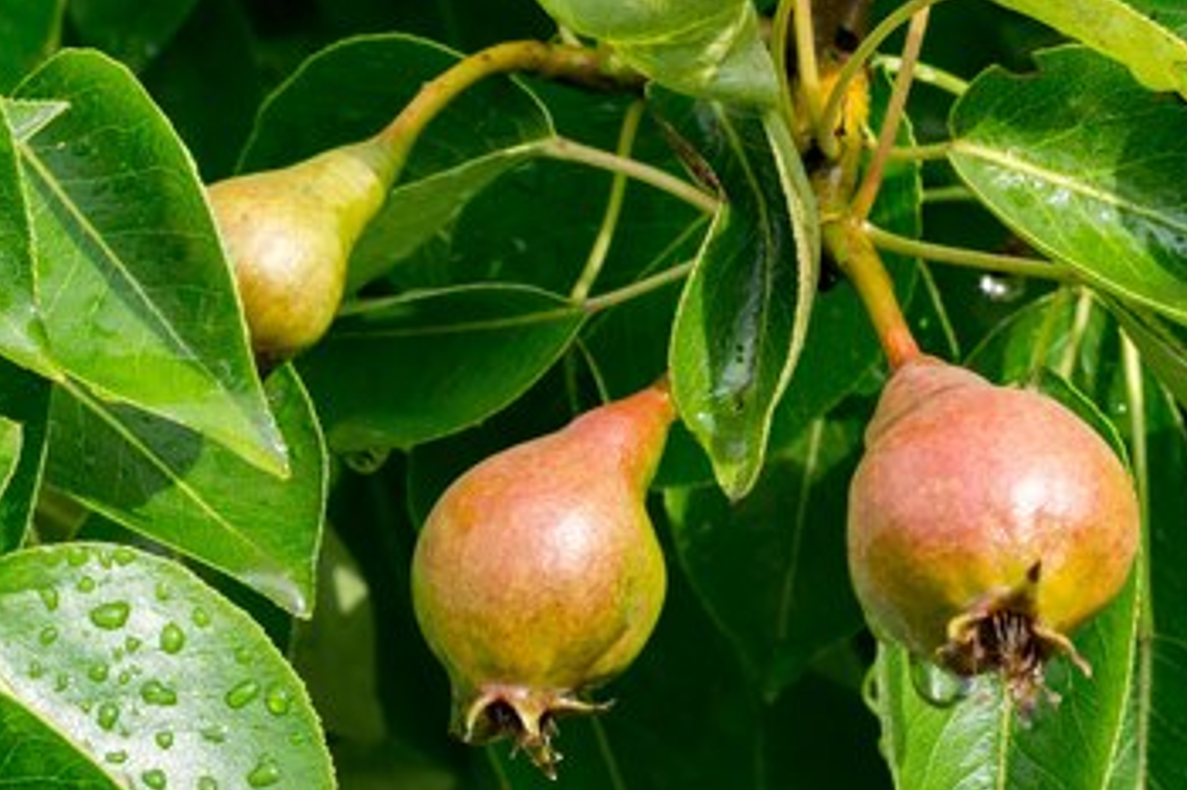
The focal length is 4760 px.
[request] Can you estimate how long the young fruit at pixel (544,571) is? Reply in plain English.
[reply] Taking its longest dimension, the young fruit at pixel (544,571) measures about 3.8 centimeters.
[request] The pear stem at pixel (500,66) — depth? Reply in plain English.
[reply] In camera coordinates, the pear stem at pixel (500,66) has a depth of 52.9 centimeters.
[request] Tell me how wide the pear stem at pixel (500,66) is. Reply in plain English.
[reply] The real-world width of the pear stem at pixel (500,66) is close to 0.3 centimeters.
[request] Is the young fruit at pixel (544,571) small enough across to fit a 1.3 centimeters opening? (Y/N)
[reply] N
[request] What's the length of the vector from the pear stem at pixel (500,66) to the young fruit at pixel (544,571)? Reply in plain English.
[reply] In the real scene, the pear stem at pixel (500,66) and the young fruit at pixel (544,571) are separated by 8.4 centimeters, point to point.
